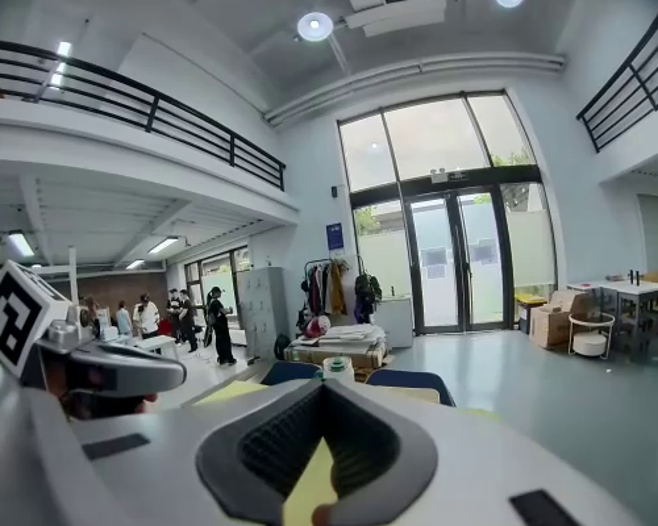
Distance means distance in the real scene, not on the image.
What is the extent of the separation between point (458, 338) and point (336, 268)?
88.91 inches

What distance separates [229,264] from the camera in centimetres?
497.8

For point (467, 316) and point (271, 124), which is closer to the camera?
point (467, 316)

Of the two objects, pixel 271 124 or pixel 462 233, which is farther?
pixel 271 124

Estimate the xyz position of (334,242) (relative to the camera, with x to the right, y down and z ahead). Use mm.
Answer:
(106, -369, 3565)

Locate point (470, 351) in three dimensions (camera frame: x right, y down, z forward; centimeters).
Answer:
(191.4, 115.0, 217.0)

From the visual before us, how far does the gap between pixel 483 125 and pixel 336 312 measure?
14.114ft

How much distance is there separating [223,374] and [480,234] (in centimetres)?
506.3

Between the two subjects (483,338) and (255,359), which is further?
(255,359)

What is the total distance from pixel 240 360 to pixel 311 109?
5.258 metres

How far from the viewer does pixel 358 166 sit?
371.1 cm

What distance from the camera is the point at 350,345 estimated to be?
2.266 metres

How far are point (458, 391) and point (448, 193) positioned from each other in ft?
9.777

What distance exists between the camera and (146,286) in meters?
4.925

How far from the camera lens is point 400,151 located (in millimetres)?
3383

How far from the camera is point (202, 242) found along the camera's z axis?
16.129 ft

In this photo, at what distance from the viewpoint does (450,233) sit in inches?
119.31

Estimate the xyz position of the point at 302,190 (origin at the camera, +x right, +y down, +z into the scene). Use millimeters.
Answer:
(-532, -1462, 3872)

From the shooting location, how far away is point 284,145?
4075mm

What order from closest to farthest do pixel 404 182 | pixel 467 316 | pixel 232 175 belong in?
1. pixel 232 175
2. pixel 467 316
3. pixel 404 182

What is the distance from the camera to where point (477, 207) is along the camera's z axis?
286.2 cm

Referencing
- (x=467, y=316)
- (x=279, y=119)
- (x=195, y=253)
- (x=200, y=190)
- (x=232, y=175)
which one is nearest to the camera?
(x=200, y=190)

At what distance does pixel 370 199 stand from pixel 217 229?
3322 millimetres
